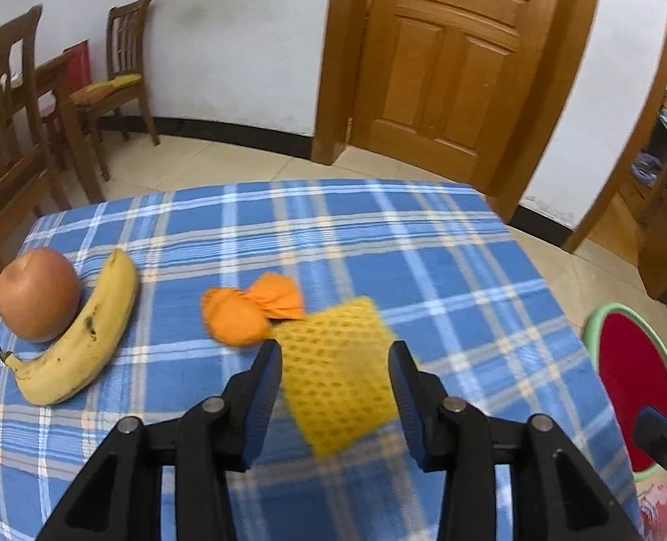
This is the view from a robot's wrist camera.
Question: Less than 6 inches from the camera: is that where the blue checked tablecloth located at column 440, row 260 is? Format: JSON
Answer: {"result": false}

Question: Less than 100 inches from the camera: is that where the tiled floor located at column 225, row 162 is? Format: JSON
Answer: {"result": true}

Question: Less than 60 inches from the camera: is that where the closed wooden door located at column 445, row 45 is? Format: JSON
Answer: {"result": true}

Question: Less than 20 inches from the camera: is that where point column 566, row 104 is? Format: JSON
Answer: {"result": false}

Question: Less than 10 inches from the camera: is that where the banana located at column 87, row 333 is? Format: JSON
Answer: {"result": true}

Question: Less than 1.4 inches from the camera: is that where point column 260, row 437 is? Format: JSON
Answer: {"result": false}

